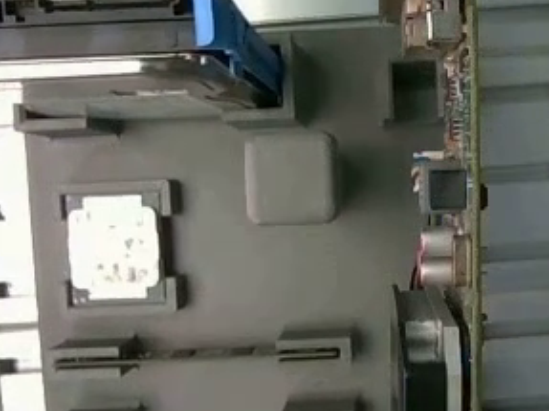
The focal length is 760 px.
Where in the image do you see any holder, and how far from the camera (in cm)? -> (x=228, y=339), 39 centimetres
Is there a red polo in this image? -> no
